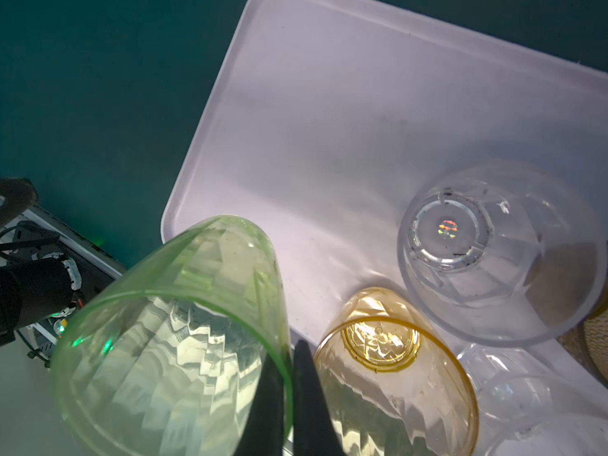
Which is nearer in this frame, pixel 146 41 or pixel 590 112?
pixel 590 112

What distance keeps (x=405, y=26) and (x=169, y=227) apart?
0.276 m

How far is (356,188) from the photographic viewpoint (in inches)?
9.44

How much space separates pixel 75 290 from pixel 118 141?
166mm

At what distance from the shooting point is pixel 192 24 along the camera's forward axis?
26.1 cm

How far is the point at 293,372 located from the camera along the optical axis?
82 millimetres

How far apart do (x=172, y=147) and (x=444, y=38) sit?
26.4 centimetres

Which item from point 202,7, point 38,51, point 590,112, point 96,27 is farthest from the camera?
point 38,51

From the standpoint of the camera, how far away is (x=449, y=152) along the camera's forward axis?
22.2 centimetres

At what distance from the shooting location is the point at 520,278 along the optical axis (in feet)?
0.727

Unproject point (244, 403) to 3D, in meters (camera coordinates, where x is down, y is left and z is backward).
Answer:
(0.060, 0.023, -0.107)

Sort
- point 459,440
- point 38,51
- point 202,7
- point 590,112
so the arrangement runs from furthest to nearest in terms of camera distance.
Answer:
point 38,51
point 202,7
point 590,112
point 459,440

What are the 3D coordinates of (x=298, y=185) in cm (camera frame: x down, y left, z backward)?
(-3.8, 0.6, -25.0)

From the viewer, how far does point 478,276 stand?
227 mm

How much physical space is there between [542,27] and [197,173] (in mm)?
299

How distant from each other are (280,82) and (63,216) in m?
0.314

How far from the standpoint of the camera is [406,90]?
223 millimetres

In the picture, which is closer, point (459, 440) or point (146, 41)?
point (459, 440)

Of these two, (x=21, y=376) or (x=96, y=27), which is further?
(x=21, y=376)

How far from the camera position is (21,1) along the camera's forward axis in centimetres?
31.3

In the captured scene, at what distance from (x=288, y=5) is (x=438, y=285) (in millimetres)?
259

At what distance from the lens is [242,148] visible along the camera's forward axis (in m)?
0.258

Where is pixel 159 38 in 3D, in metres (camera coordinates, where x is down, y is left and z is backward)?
(-0.193, 0.158, -0.271)
